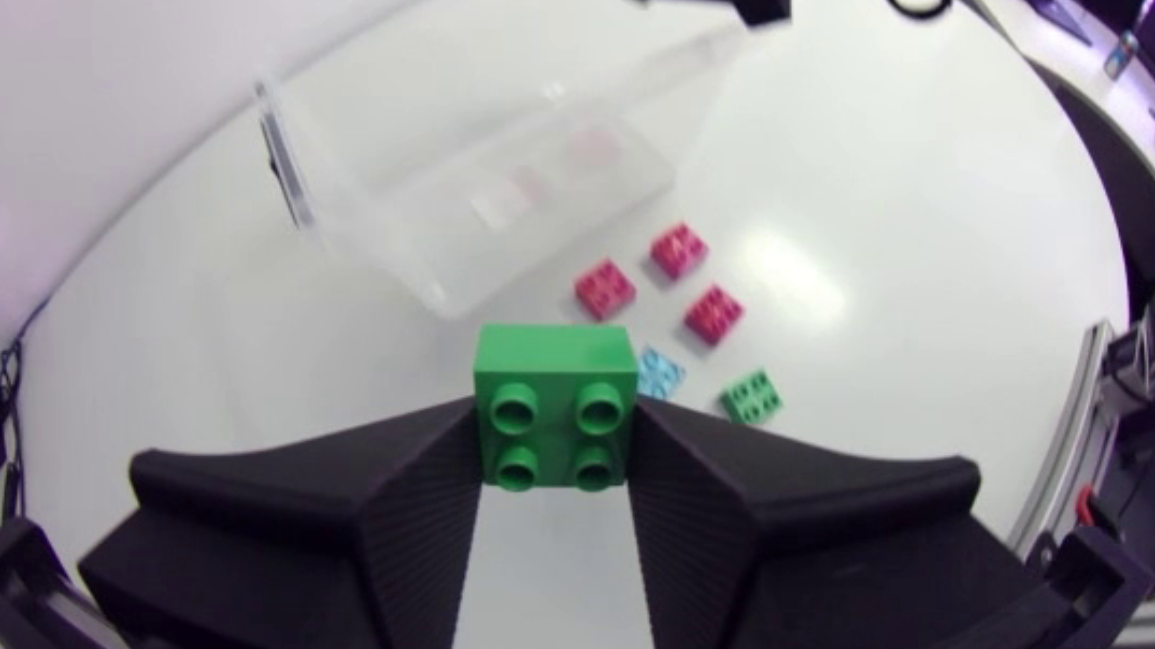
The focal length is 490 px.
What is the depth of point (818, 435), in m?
0.300
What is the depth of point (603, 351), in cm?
9.9
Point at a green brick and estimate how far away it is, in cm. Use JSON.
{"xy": [553, 368], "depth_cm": 9.3}
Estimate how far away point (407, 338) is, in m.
0.349
